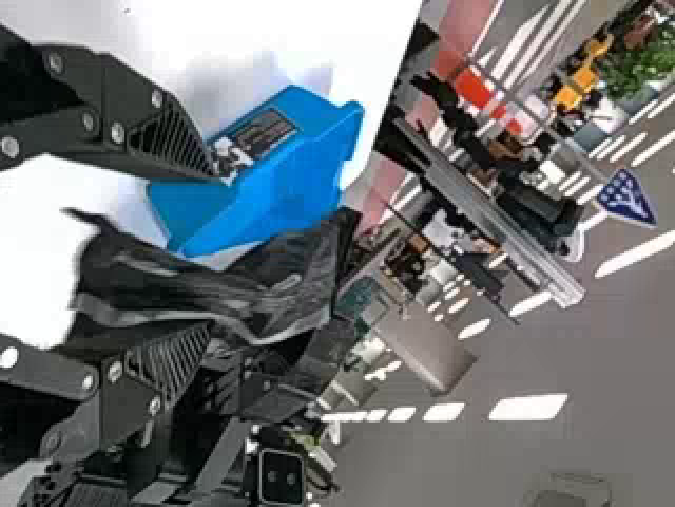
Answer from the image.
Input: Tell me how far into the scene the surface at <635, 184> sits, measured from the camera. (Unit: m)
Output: 3.444 m
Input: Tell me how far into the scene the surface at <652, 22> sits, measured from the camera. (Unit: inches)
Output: 353.4 in
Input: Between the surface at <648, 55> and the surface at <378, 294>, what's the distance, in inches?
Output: 389.9 in
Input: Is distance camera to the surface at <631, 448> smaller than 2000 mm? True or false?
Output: false
